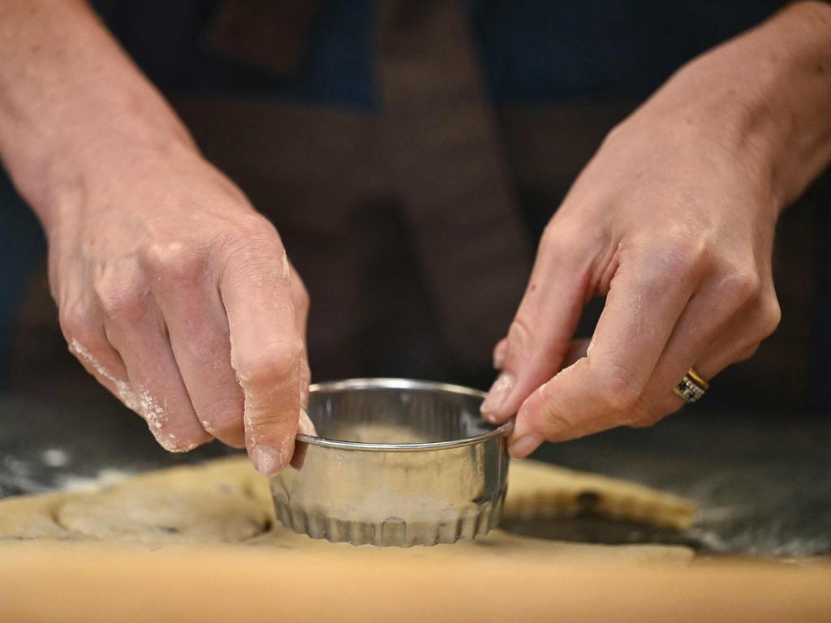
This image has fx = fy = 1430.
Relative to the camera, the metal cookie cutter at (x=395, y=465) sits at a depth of 40.1 cm.
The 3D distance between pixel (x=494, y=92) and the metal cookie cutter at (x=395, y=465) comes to 22.5 cm.
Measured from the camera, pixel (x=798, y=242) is 58.7 cm away.
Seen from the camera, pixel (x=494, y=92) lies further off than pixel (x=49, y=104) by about 10.8 cm.
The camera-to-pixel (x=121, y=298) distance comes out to 41.4 cm.
